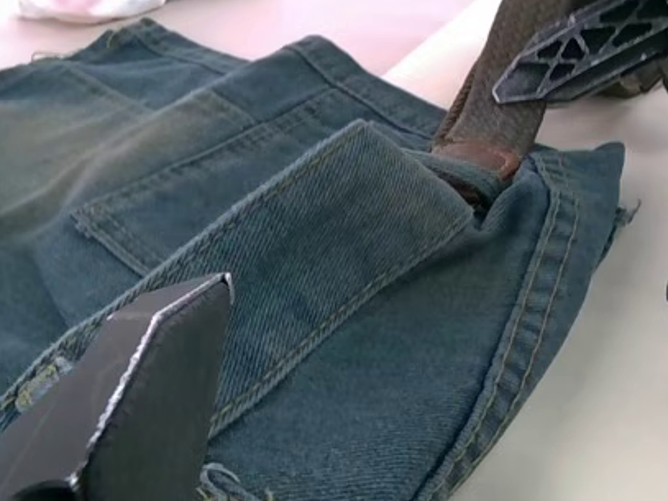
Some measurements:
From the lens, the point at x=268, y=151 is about 28.9cm away.
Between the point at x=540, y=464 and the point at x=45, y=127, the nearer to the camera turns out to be the point at x=540, y=464.
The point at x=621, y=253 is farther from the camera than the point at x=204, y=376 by 12.6cm.
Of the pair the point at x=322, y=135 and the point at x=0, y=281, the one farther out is the point at x=322, y=135.
